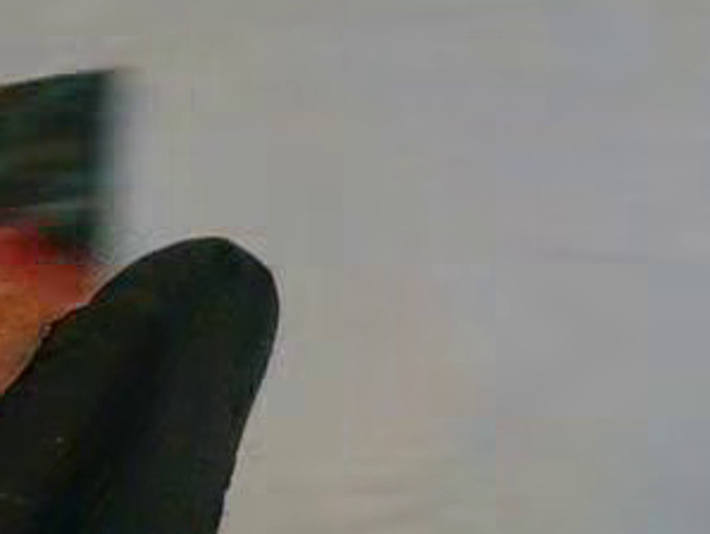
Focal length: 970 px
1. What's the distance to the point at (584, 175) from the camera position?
Roughly 396 mm from the viewpoint.
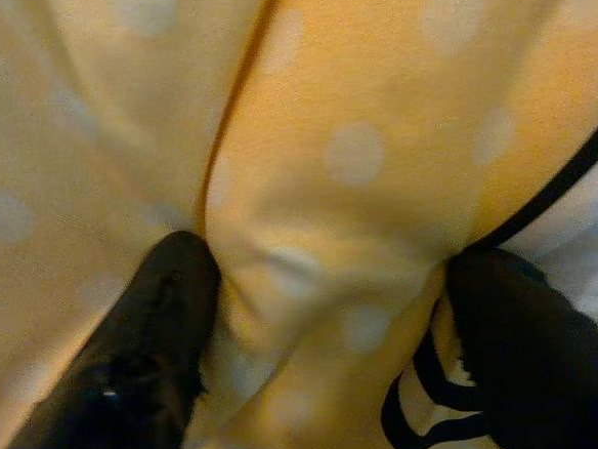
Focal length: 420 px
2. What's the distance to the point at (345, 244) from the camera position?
Roughly 79 mm from the viewpoint.
